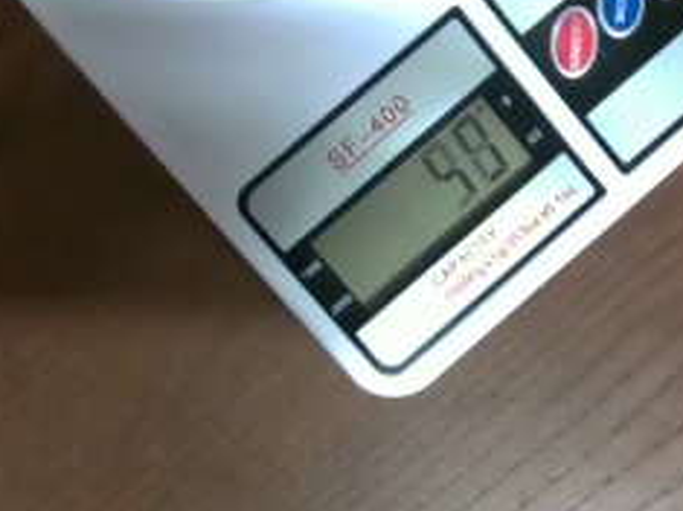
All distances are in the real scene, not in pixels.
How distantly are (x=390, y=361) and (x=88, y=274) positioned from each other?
0.078 metres

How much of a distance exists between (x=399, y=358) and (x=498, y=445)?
0.125 ft

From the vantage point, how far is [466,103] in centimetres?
21.8

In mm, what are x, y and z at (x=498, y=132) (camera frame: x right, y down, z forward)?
(36, -28, 219)

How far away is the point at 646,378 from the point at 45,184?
157 mm

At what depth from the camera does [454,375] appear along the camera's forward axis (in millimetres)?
233

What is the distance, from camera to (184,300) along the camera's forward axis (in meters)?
0.234

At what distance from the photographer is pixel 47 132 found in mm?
237

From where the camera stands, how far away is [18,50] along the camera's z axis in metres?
0.238

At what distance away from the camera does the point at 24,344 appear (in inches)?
9.18

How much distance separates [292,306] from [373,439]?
0.043 metres

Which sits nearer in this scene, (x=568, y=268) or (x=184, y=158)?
(x=184, y=158)

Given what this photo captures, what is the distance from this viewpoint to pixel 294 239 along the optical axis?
0.215 meters

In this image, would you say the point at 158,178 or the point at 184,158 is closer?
the point at 184,158

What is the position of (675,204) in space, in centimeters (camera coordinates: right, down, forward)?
(8.4, -1.3, 23.7)

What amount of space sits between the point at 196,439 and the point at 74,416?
31mm

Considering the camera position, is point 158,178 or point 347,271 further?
point 158,178

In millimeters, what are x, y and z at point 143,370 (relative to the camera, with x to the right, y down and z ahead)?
(-49, 29, 233)

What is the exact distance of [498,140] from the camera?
0.219 m

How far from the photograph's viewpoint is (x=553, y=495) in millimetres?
232

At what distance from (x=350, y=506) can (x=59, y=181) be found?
0.108 metres
